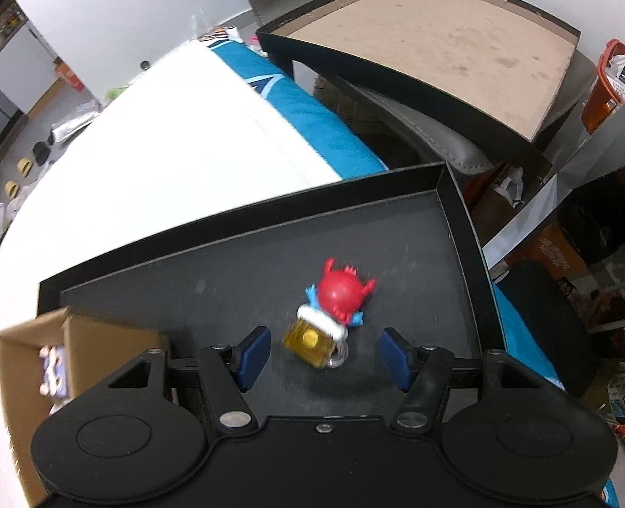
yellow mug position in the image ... 328,317
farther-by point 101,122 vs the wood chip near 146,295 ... Not in the image.
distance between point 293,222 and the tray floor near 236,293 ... 6.5 centimetres.
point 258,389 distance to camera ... 18.4 centimetres.
